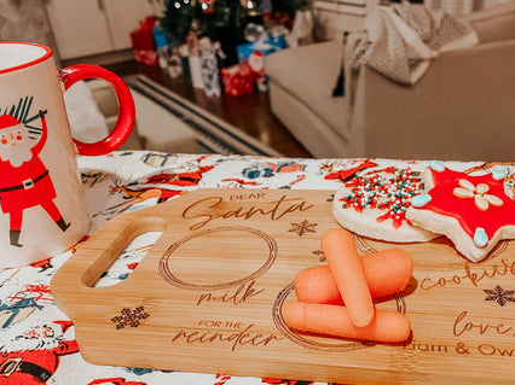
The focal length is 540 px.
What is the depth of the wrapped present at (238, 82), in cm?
396.9
